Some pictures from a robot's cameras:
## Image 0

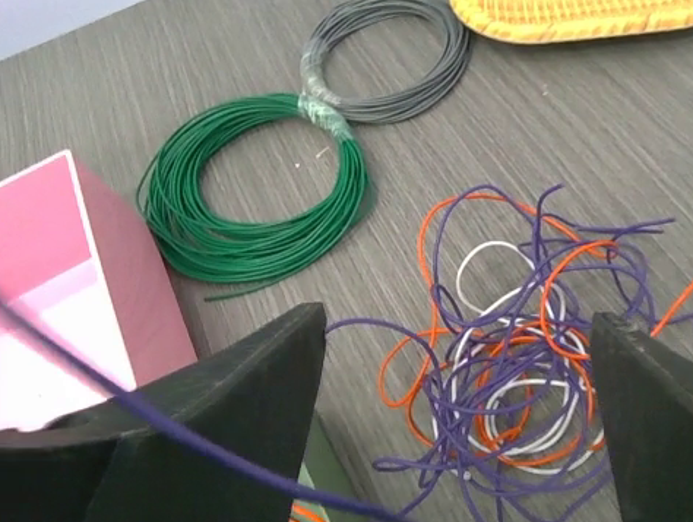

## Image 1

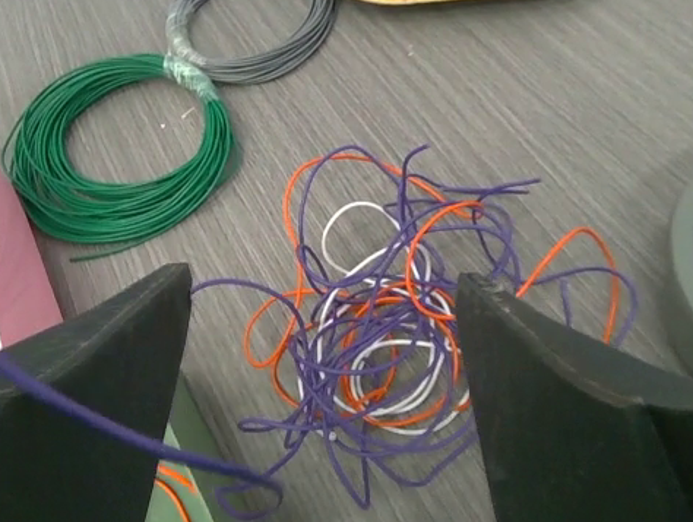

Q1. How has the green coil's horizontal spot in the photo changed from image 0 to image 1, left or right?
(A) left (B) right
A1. A

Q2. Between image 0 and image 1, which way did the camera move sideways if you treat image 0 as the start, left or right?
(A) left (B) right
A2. B

